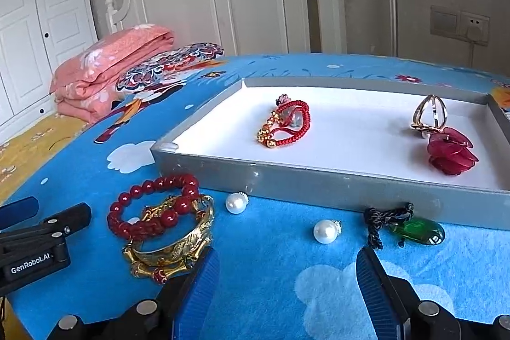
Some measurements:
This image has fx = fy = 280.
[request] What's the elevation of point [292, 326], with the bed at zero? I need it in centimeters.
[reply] ~0.0 cm
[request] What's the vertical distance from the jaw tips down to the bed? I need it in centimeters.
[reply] ~2.0 cm
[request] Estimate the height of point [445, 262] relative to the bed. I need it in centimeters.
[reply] ~0.0 cm
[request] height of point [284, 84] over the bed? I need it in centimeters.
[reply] ~2.2 cm
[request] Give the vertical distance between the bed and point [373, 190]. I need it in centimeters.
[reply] ~2.2 cm
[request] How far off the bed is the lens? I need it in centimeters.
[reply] ~12.9 cm
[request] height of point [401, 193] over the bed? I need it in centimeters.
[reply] ~2.2 cm
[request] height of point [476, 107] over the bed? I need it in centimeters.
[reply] ~1.7 cm
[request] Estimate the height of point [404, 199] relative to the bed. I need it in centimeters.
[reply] ~1.8 cm
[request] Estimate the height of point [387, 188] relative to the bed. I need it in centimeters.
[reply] ~2.5 cm
